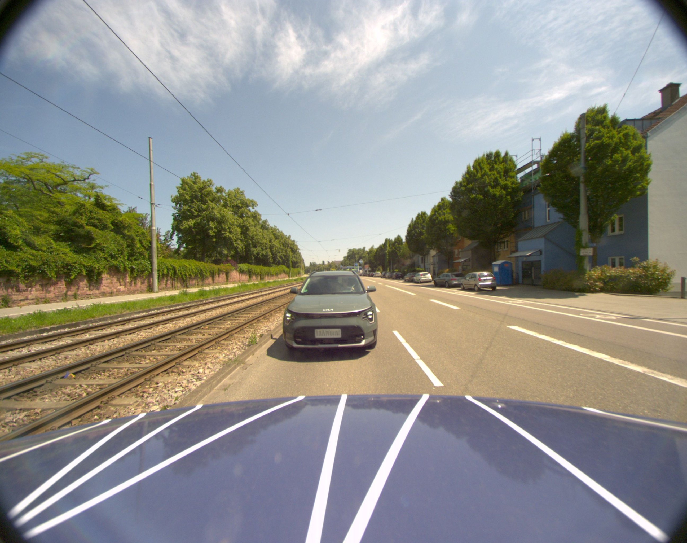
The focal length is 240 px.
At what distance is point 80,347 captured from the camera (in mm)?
5540

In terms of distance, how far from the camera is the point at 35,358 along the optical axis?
17.6 ft

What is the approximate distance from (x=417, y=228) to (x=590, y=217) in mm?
31171

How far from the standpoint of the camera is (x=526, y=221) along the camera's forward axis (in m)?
24.1

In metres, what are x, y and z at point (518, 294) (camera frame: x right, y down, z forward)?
(11.52, 1.38, 16.01)

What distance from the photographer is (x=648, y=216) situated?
1431 centimetres

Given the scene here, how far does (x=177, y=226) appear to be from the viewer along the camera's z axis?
38051 mm

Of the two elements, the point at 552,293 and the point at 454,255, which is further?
the point at 454,255

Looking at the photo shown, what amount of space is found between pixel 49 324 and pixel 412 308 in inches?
475

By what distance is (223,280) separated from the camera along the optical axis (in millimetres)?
30140

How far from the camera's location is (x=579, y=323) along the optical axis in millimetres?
7287

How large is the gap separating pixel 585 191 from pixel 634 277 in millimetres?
6368

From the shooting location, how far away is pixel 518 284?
2253 centimetres

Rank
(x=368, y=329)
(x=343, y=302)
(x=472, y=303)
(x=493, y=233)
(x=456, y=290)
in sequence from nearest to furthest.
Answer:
(x=368, y=329), (x=343, y=302), (x=472, y=303), (x=456, y=290), (x=493, y=233)

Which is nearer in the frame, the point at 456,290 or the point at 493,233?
the point at 456,290

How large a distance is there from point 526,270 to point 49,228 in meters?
33.7

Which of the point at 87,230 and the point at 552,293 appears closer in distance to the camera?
the point at 87,230

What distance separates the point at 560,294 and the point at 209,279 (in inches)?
1217

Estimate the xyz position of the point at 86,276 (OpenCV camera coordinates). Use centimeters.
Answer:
(-1453, 16, 1354)

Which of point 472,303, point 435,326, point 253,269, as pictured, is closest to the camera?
point 435,326

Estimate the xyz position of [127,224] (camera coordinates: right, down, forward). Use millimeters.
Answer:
(-14420, -3275, 15985)

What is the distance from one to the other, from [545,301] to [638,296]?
19.4ft

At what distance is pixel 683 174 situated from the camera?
1424 centimetres
